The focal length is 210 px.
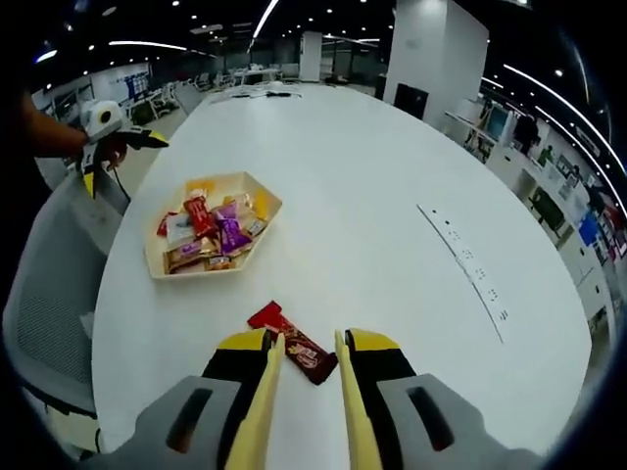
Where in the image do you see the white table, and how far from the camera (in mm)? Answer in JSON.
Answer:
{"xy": [392, 215], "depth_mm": 326}

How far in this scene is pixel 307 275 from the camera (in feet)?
0.805

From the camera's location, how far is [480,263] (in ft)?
0.878

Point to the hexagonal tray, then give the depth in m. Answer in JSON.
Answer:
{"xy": [157, 266], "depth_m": 0.212}

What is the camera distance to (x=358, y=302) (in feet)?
0.740

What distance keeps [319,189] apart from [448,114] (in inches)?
99.47

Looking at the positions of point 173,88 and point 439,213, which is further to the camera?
point 173,88

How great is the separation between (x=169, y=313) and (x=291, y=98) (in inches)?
43.76

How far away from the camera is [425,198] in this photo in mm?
371

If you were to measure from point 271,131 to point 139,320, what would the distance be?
1.859 ft

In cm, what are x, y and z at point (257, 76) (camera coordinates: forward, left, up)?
(393.6, 134.5, 417.7)

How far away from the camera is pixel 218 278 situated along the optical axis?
0.234 meters

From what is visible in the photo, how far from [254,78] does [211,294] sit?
5759mm

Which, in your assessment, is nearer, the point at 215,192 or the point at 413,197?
the point at 215,192

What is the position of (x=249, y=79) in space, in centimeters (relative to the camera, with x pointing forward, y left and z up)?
(393.3, 154.2, 409.5)

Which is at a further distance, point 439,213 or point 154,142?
point 439,213

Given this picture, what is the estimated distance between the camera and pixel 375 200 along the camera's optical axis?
350mm

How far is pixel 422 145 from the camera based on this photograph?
591mm

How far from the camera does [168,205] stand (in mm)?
282
